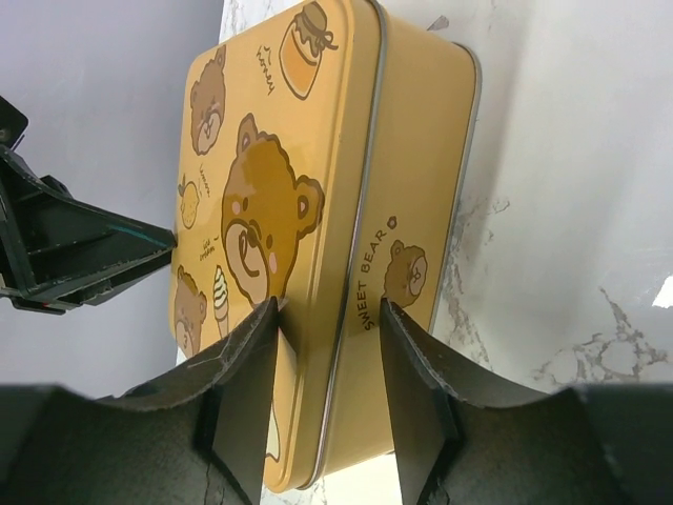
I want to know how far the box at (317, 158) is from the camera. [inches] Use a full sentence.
In this image, the depth of the box at (317, 158) is roughly 5.1 inches.
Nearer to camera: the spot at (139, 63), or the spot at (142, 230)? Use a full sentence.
Comparing how far the spot at (139, 63) and the spot at (142, 230) are from the camera, the nearer is the spot at (142, 230).
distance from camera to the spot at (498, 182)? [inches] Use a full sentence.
From the lens, the spot at (498, 182) is about 5.7 inches away.
